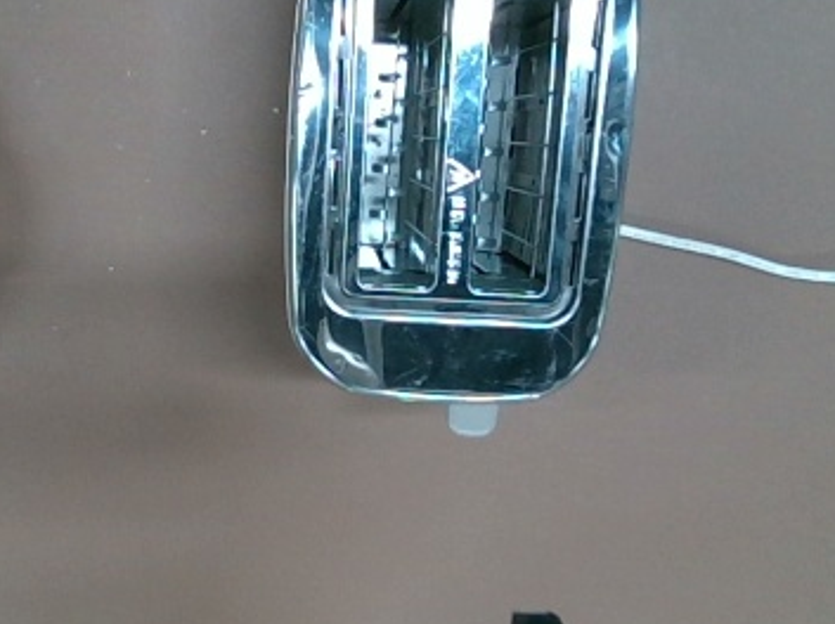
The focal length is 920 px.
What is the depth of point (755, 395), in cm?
61.3
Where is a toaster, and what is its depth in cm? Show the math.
Location: (467, 157)
Endpoints: (290, 116), (627, 140)
Size in the image = √((627 - 290)² + (140 - 116)²) = 338 px
Real size ≈ 15.3 cm
Distance from the camera = focal length · real size / size in the image = 920 · 15.3 / 338 = 41.6 cm
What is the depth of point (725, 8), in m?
0.57
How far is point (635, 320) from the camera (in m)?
0.61
